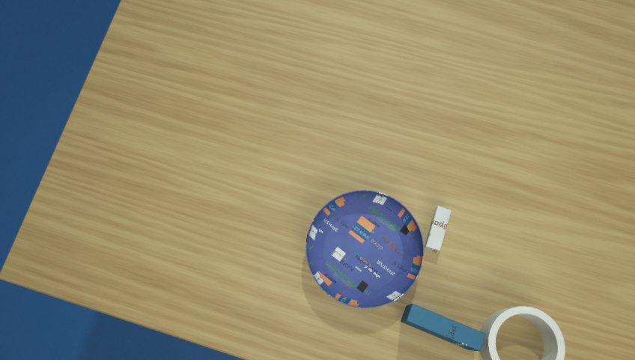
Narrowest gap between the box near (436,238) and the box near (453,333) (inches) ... 3.2
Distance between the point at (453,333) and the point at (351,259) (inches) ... 6.5
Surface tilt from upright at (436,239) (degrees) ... 90
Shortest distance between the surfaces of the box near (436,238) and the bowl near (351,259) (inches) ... 0.4
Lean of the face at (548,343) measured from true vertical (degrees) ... 0
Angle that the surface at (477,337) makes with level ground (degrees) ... 0
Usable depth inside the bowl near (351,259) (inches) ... 1.3
